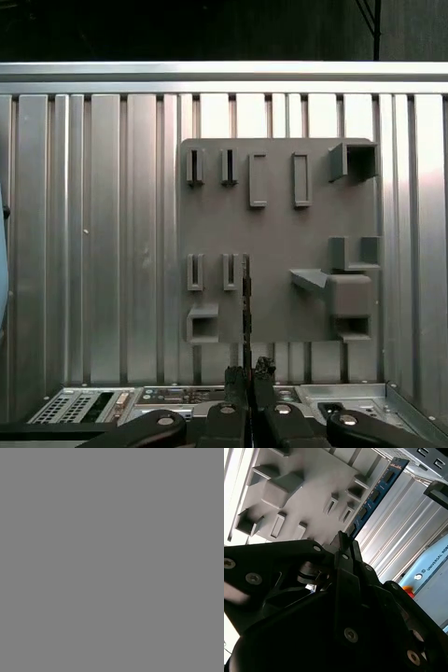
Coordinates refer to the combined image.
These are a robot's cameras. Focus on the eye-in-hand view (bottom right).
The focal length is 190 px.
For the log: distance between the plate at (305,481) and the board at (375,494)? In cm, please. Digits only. 23.4
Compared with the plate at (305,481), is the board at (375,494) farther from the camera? no
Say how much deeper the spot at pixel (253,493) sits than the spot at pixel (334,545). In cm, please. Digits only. 20.5
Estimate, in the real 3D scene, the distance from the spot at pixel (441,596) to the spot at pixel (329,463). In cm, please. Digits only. 40.7
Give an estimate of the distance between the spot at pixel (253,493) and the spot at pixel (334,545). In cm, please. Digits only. 28.6
